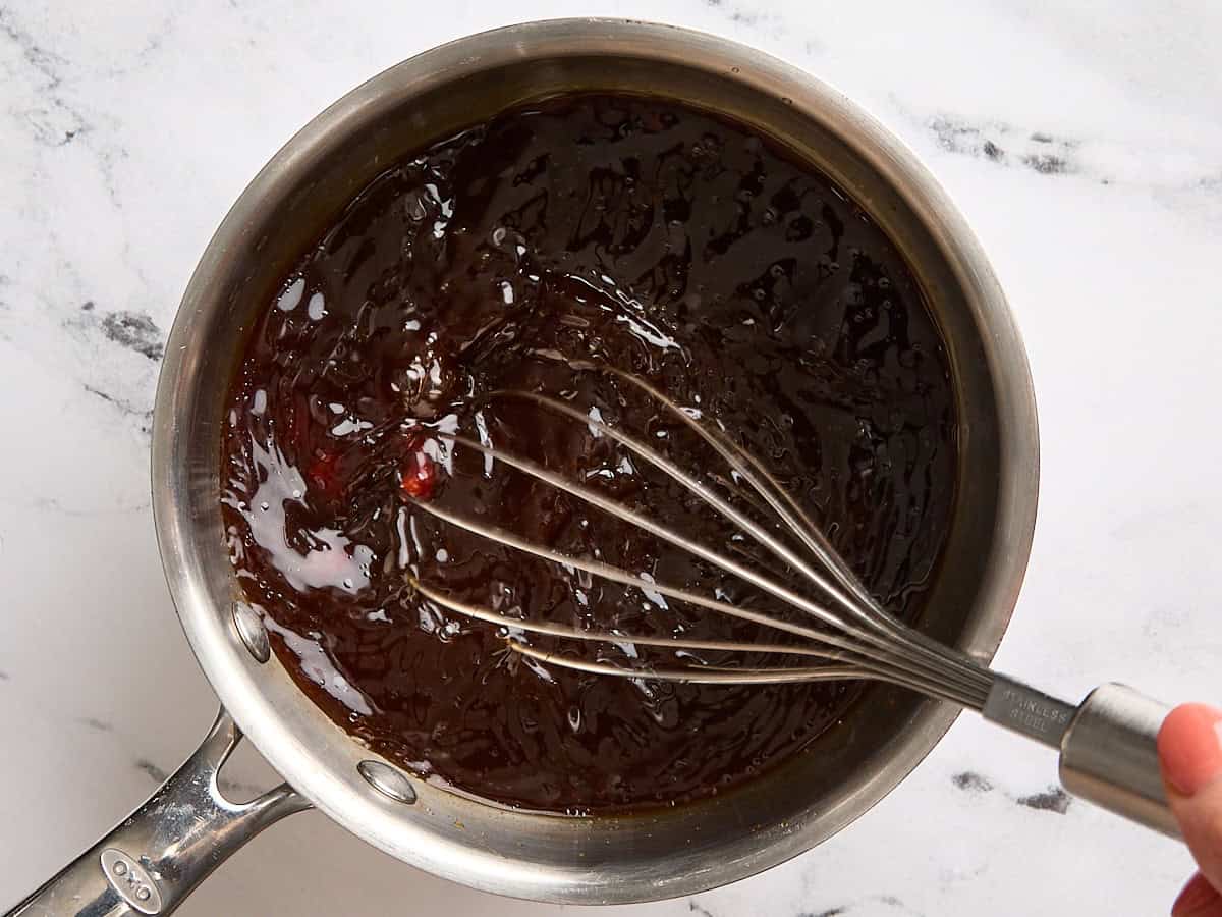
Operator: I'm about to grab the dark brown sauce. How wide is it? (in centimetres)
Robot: 16.3 centimetres
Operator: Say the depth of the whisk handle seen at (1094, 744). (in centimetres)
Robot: 34.0 centimetres
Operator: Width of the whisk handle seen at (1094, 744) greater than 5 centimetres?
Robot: No
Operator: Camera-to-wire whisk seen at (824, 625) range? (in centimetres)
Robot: 41.7 centimetres
